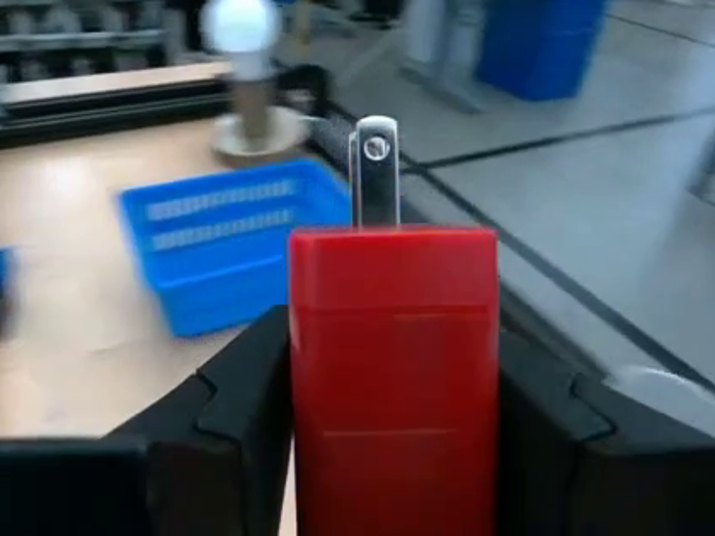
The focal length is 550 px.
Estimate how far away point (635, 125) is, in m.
2.73
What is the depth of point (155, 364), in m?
0.33
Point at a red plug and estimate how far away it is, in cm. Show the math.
Position in the image: (395, 288)
Opposite edges: (291, 326), (497, 326)
Size in the image = 497 - 291 = 206 px
Actual size ≈ 2.7 cm
Depth = focal length · actual size / size in the image = 550 · 2.7 / 206 = 7.2 cm
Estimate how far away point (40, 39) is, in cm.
185.0
